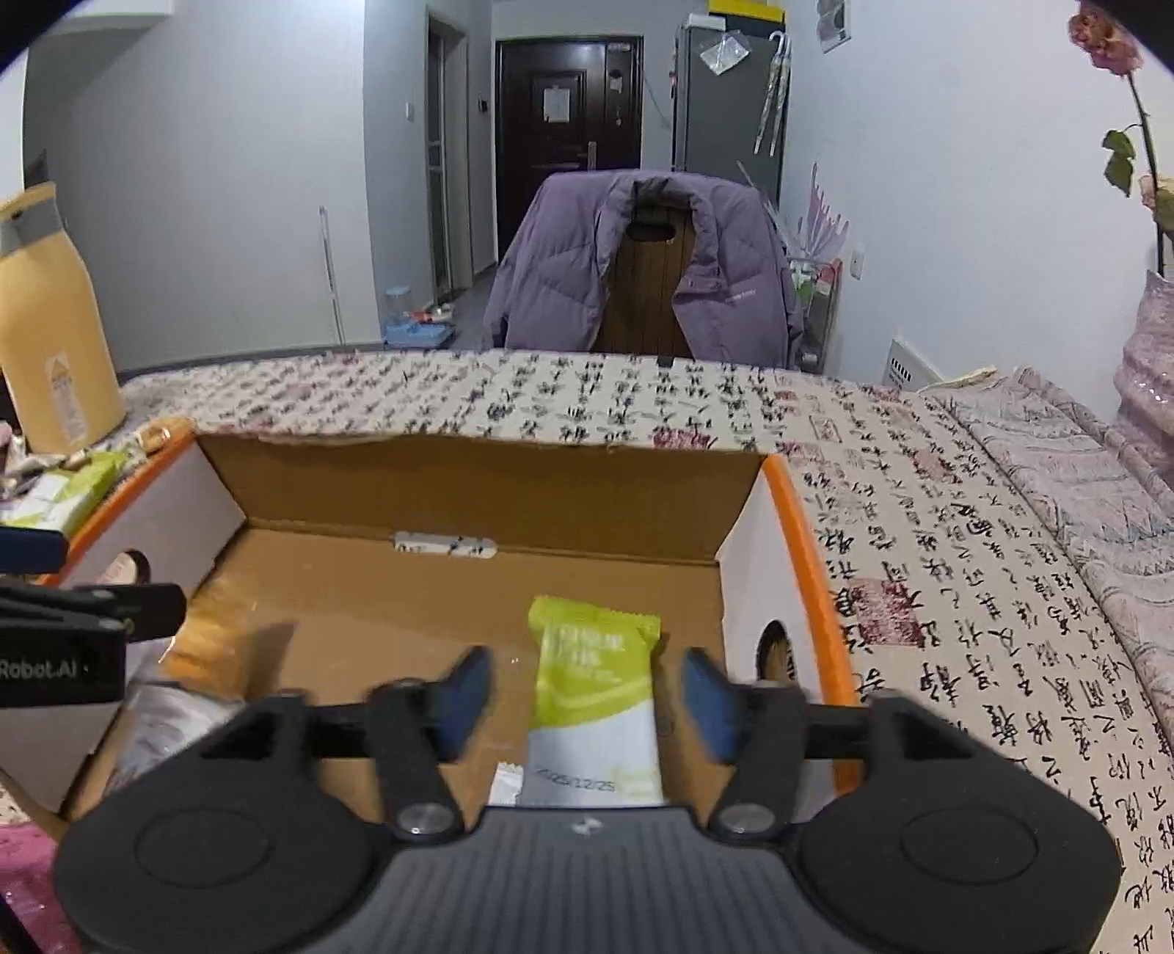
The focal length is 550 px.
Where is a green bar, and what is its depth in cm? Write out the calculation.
Location: (595, 683)
Edges: (534, 701), (654, 704)
Size in the image = sqrt((654 - 534)^2 + (704 - 701)^2) = 120 px
Physical size: about 4.1 cm
Depth = focal length * physical size / size in the image = 550 * 4.1 / 120 = 18.8 cm
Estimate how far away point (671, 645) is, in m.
0.240
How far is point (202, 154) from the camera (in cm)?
179.7
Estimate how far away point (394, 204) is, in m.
2.366
